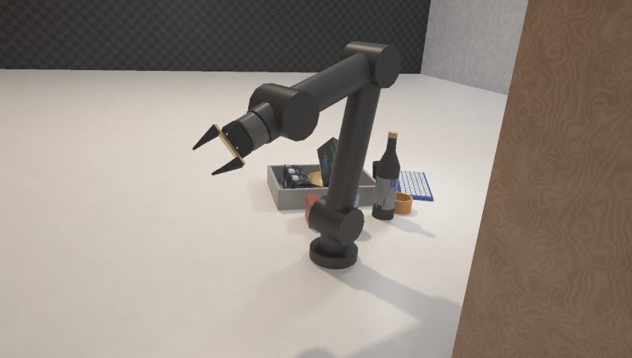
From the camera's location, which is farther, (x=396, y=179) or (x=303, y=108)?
(x=396, y=179)

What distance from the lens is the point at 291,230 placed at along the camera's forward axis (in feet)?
4.51

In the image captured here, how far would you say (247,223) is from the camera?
1.40 m

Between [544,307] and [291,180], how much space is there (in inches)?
46.58

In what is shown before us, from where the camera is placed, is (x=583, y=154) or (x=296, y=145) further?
(x=296, y=145)

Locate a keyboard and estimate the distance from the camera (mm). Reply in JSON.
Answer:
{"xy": [414, 185], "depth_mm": 1769}

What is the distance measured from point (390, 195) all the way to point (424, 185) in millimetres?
381

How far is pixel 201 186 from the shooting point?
1669 millimetres

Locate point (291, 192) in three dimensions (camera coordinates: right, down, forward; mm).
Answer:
(-86, 47, 1495)

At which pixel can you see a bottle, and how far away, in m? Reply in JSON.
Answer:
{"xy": [387, 181], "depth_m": 1.432}

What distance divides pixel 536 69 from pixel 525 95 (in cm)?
2.6

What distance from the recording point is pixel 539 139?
409 millimetres

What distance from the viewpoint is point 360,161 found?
1130 mm

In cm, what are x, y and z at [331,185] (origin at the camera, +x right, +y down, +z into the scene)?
(4.1, 1.7, 115.6)

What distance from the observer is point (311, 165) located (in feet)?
5.74

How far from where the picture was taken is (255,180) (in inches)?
69.08

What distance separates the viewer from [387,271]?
3.892 ft

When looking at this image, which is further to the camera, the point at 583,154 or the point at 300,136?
the point at 300,136

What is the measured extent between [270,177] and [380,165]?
0.43m
